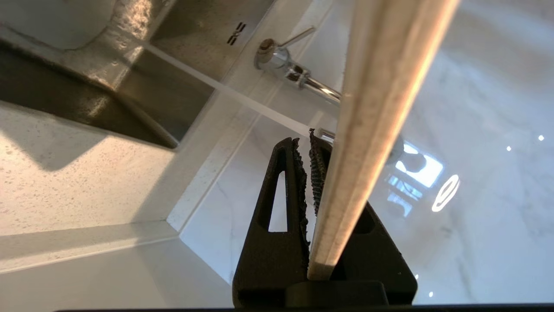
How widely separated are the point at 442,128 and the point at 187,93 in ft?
1.725

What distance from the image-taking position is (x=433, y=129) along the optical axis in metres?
0.571

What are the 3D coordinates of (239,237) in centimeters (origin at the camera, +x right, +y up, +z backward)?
(-8.3, -17.4, -60.8)

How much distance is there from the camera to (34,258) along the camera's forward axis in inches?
13.69

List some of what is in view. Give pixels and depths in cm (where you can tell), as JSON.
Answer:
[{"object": "faucet", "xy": [294, 71], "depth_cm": 57.6}, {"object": "cutting board", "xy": [376, 130]}]

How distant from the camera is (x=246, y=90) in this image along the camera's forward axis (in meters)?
0.627

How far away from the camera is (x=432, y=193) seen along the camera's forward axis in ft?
1.805

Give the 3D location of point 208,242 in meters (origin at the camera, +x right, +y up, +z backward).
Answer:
(-0.153, -0.189, -0.619)

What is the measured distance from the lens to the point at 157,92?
0.571 metres

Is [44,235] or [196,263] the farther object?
[196,263]

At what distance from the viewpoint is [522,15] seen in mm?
566

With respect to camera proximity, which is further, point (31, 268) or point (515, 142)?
point (515, 142)

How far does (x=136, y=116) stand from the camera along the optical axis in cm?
55.4

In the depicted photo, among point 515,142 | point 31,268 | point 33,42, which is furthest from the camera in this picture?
point 515,142

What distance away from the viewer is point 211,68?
1.858 feet

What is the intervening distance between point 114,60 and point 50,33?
0.113m

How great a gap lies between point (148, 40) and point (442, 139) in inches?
25.16

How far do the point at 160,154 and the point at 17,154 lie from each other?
0.701 feet
